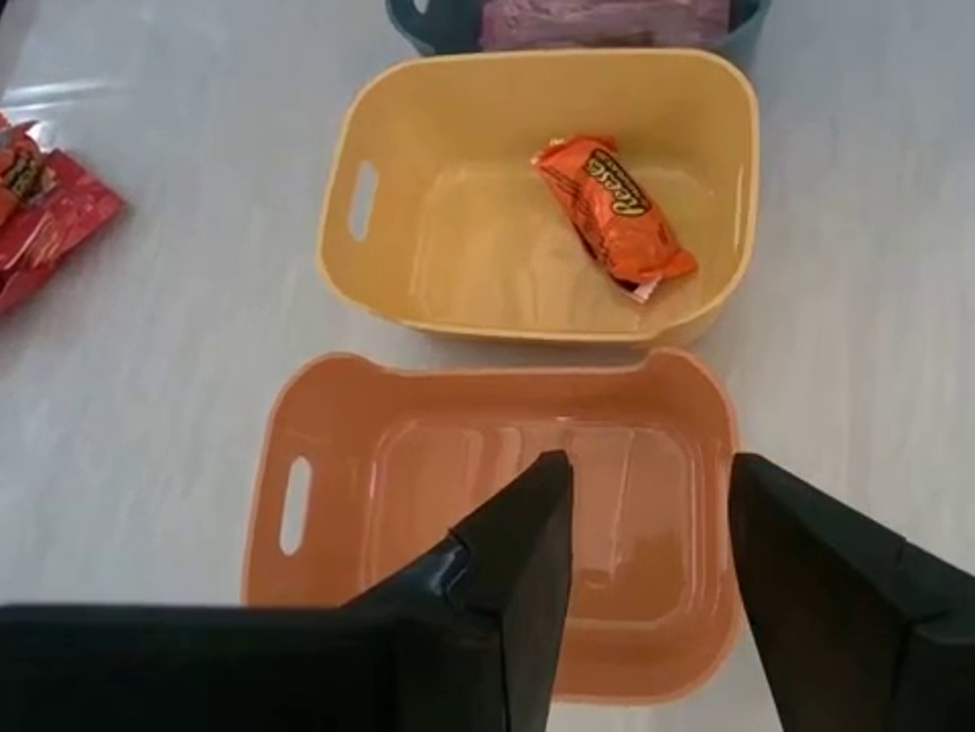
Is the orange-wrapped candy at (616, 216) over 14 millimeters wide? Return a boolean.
True
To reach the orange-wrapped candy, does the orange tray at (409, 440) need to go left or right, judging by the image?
Right.
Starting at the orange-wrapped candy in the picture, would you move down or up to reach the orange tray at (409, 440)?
Down.
